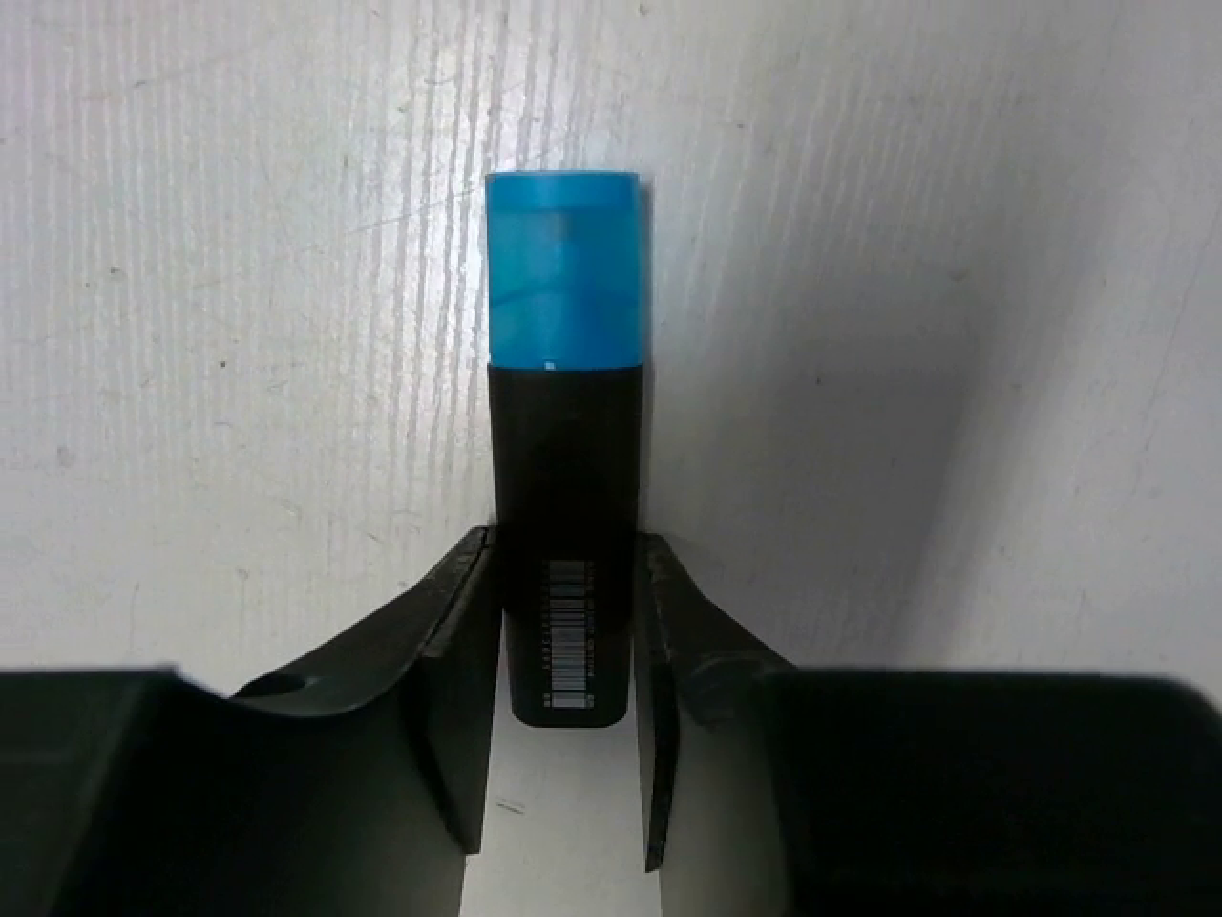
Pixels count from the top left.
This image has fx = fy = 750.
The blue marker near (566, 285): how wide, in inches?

approx. 1.0in

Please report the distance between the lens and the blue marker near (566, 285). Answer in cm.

approx. 12.5cm

